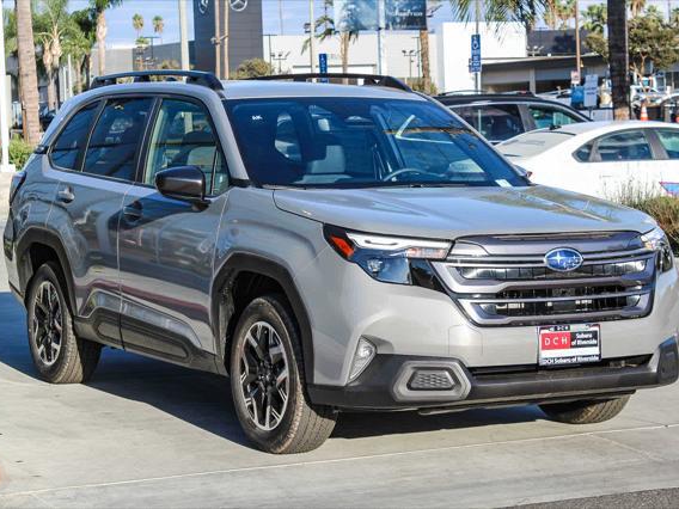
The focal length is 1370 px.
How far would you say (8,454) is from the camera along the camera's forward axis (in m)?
7.25

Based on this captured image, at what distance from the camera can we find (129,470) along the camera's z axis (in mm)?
6918

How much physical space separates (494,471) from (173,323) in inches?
81.0

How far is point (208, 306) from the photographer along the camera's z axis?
7.39 metres

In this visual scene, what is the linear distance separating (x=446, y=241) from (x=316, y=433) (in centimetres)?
126

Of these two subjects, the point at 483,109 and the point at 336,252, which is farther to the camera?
the point at 483,109

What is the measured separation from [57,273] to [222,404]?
4.95 feet

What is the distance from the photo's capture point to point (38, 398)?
8.77 m

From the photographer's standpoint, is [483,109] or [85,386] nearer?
[85,386]

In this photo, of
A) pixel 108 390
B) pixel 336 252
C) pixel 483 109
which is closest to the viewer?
pixel 336 252

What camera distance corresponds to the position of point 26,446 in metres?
7.45

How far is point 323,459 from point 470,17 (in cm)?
1772

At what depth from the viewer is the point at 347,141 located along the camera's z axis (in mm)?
7774

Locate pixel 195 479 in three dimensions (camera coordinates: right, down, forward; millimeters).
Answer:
(-701, 1097, 6689)

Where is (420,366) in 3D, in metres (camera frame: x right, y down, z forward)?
(0.37, 0.52, 6.37)

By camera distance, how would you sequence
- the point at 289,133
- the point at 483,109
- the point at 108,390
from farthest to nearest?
1. the point at 483,109
2. the point at 108,390
3. the point at 289,133

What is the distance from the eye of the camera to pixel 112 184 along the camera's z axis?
8.46 m

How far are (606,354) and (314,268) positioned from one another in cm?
148

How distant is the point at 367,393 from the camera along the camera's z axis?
6.41 meters

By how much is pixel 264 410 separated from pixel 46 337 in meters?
2.73

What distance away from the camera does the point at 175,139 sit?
8.14m

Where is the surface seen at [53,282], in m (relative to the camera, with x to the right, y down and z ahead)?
(-1.89, 0.19, 9.09)

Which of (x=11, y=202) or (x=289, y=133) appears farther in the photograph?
(x=11, y=202)
